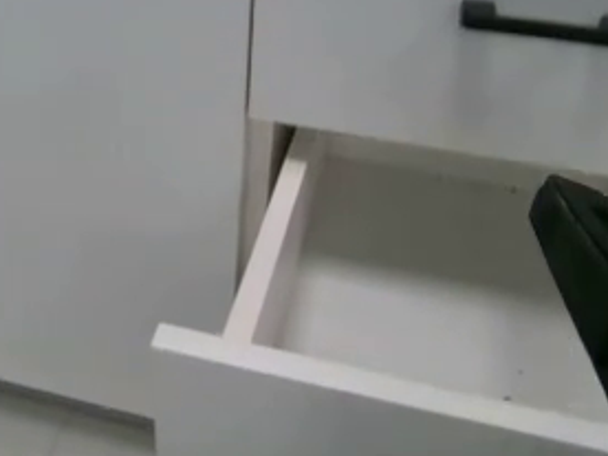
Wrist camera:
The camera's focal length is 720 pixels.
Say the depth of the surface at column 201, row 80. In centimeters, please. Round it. 54 cm
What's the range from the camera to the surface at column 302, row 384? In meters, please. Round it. 0.40 m
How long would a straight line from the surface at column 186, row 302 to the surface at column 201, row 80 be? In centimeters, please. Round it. 24 cm
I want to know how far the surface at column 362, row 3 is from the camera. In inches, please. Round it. 19 in
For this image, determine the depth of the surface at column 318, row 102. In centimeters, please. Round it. 54 cm
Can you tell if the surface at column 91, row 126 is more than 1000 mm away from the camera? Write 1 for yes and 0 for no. 0
